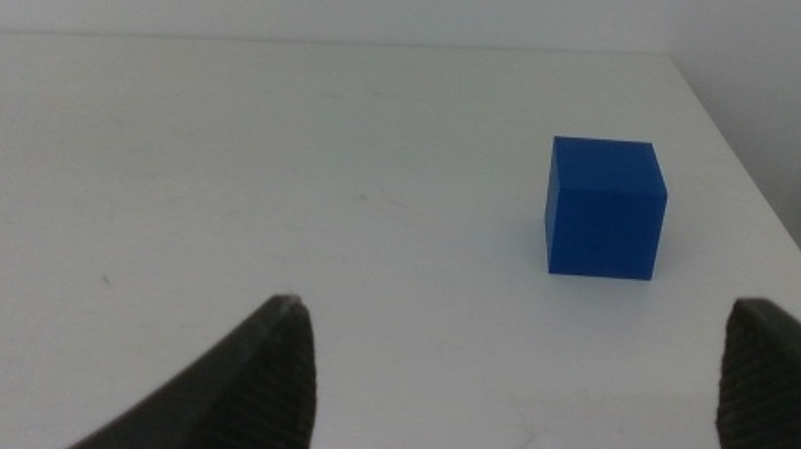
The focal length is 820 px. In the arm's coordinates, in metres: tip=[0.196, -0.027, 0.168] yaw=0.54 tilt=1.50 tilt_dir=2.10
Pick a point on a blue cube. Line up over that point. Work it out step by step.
Blue cube: at (600, 205)
Where the gripper would land: below the picture
Gap right in the picture ≈ 0.054 m
Gap up in the picture ≈ 0.231 m
Picture right, in the arm's axes = (cos(yaw), sin(yaw)) = (cos(0.54), sin(0.54)) = (0.858, 0.514)
Picture up, in the arm's axes = (-sin(yaw), cos(yaw)) = (-0.514, 0.858)
Move = gap right * picture right + gap up * picture up = 0.054 * (0.858, 0.514) + 0.231 * (-0.514, 0.858) = (-0.072, 0.226) m
Goal = tip + move = (0.196, -0.027) + (-0.072, 0.226) = (0.124, 0.199) m
Length of the move = sqrt((-0.072)^2 + 0.226^2) = 0.237 m
Lined up already (within 0.02 m)? 0.237 >= 0.02, so no
